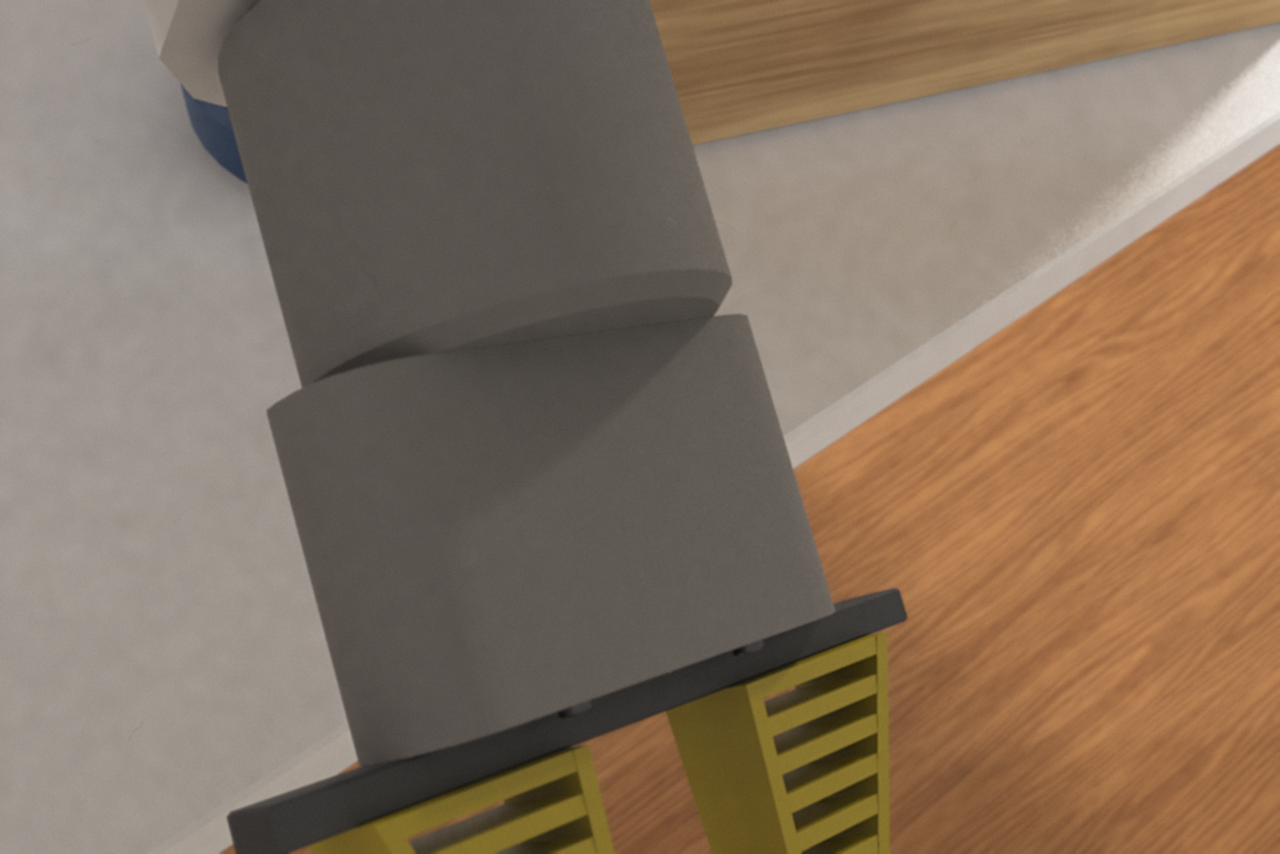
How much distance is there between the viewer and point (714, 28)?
1.837 ft

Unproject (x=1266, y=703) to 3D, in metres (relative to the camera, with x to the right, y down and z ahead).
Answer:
(0.540, 0.238, 1.283)

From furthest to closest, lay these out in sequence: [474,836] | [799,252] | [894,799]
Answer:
1. [894,799]
2. [799,252]
3. [474,836]

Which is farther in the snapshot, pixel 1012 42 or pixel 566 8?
pixel 1012 42

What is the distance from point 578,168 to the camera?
0.645ft

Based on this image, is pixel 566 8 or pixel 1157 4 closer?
pixel 566 8

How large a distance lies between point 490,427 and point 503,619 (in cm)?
2.6

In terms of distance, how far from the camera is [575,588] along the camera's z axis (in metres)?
0.200

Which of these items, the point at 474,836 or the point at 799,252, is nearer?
the point at 474,836

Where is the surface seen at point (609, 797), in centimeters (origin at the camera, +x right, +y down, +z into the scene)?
(-2.4, 29.8, 119.6)

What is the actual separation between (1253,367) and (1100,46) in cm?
94.2

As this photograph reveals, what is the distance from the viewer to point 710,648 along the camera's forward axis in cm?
21.3

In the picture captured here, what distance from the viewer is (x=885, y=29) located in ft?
1.944

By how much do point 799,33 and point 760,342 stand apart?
123mm

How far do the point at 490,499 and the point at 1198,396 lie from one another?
1.391 meters

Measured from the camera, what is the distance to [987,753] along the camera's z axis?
1240mm

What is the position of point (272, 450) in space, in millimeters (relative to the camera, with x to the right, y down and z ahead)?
(-128, 8, 518)

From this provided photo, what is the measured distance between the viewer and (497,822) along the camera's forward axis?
7.67 inches

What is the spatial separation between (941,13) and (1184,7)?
0.417 feet

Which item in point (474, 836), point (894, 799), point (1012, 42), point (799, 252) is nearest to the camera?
point (474, 836)

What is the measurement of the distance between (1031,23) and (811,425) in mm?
210

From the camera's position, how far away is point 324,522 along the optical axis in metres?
0.193

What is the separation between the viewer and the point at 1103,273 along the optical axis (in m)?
1.544
